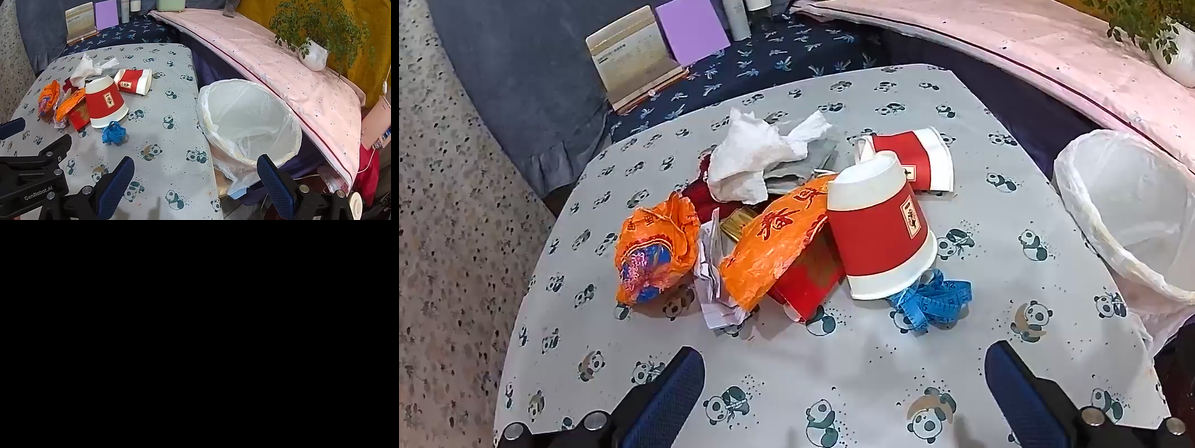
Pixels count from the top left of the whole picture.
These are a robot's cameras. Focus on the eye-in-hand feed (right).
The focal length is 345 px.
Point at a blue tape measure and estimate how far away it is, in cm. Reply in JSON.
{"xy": [933, 302], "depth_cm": 22.9}
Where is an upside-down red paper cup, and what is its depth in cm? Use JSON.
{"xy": [880, 229], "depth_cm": 22.3}
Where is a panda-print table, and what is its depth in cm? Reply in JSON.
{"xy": [841, 413], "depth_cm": 20.9}
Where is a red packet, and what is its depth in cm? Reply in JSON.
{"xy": [808, 283], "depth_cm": 24.9}
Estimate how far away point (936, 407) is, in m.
0.202
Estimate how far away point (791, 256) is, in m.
0.222
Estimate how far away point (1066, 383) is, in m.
0.191
